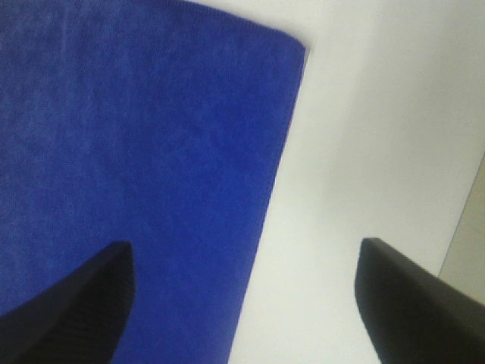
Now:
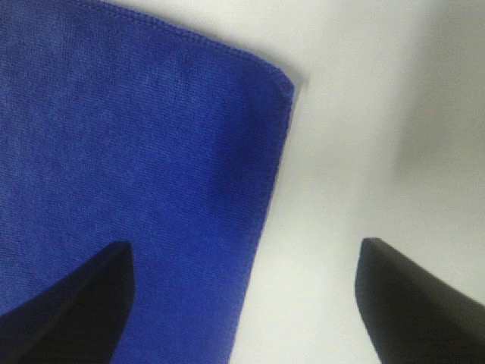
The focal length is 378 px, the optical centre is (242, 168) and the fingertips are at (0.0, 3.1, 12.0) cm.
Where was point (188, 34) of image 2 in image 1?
[243, 20]
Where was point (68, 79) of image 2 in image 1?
[166, 51]
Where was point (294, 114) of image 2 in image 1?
[305, 71]
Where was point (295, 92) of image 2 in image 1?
[306, 53]
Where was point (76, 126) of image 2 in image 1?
[168, 82]
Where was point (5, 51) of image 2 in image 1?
[128, 33]
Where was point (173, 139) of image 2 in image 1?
[228, 88]
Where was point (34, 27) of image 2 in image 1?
[147, 19]
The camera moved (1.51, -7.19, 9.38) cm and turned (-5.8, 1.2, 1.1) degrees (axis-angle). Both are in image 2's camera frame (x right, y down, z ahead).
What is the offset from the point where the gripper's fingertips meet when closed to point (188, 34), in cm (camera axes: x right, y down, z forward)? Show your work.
Same point in image 1: (243, 20)
Lens distortion: small
Without the rotation = (243, 20) rotated by (5.8, -1.2, -1.1) degrees = (232, -26)
Parallax in y = -26 - 34 = -60 px
Pixels from centre = -26 - 168 = -194 px
Depth = (focal length × move down - pixels from centre × move ahead) / parallax = (378 × (-7.19) - (-194) × 9.38) / (-60) = (-2717.82 - (-1819.72)) / (-60) = -898.1 / (-60) = 15.0 cm
Right of the camera = (x - centre x) × depth / focal length = (188 - 242) × 15.0 / 378 = -2.1 cm
Down from the camera = (y - centre y) × depth / focal length = (34 - 168) × 15.0 / 378 = -5.3 cm
Offset = (right, down, depth) - fingertips = (-2.1, -5.3, 15.0) - (0.0, 3.1, 12.0) = (-2.1, -8.4, 3.0) cm
Would closing now pinch that exact spot? no
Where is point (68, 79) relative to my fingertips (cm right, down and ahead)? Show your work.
Same point in image 1: (166, 51)
Lens distortion: small
Without the rotation = (166, 51) rotated by (5.8, -1.2, -1.1) degrees = (152, 9)
Parallax in x = 152 - 68 = 84 px
Pixels from centre = 152 - 242 = -90 px
Depth = (focal length × move right - pixels from centre × move ahead) / parallax = (378 × 1.51 - (-90) × 9.38) / 84 = (570.78 - (-844.2)) / 84 = 1414.98 / 84 = 16.8 cm
Right of the camera = (x - centre x) × depth / focal length = (68 - 242) × 16.8 / 378 = -7.7 cm
Down from the camera = (y - centre y) × depth / focal length = (79 - 168) × 16.8 / 378 = -4.0 cm
Offset = (right, down, depth) - fingertips = (-7.7, -4.0, 16.8) - (0.0, 3.1, 12.0) = (-7.7, -7.1, 4.8) cm
Would closing now pinch that exact spot? no
